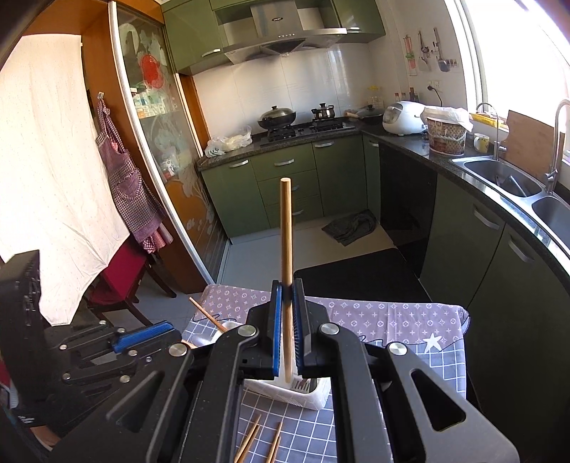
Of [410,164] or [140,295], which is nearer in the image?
[410,164]

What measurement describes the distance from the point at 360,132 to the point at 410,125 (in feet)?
1.57

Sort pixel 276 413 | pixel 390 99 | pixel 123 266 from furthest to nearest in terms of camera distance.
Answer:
pixel 390 99 > pixel 123 266 > pixel 276 413

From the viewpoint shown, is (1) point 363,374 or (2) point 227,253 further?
(2) point 227,253

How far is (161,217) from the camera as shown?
1172 mm

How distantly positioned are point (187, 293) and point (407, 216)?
1.67 meters

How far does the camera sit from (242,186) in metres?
1.68

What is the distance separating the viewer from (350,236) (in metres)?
1.73

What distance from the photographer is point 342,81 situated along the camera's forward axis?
65.47 inches

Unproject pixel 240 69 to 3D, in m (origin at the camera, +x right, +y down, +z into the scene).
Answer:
(-0.393, -1.523, 1.567)

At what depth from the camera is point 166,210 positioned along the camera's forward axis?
1111 mm

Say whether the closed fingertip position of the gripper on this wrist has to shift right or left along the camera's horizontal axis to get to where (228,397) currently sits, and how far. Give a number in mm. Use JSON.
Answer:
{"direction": "left", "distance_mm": 17}

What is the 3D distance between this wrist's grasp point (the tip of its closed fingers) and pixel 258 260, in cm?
165.6

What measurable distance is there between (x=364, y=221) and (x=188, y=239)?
140.1cm

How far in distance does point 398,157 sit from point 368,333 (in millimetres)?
1034

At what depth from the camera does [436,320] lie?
12.89 inches

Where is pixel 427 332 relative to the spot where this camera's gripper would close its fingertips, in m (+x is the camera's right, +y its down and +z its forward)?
(0.269, 0.146, 0.187)

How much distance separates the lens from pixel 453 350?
0.864 feet

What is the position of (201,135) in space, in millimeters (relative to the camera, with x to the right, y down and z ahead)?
(-737, -892, 1736)

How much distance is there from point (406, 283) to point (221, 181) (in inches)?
59.77

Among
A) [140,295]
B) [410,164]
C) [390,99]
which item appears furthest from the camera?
[140,295]

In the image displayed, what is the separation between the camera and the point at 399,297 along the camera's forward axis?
3.701ft

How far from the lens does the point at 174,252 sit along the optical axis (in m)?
1.34

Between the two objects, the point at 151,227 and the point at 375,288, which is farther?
the point at 375,288

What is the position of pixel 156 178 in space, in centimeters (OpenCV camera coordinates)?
(-67.6, -30.0, 100.7)

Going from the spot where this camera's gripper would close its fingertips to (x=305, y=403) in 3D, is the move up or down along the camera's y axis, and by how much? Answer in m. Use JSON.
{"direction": "down", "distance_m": 0.176}

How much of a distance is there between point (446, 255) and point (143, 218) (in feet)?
5.21
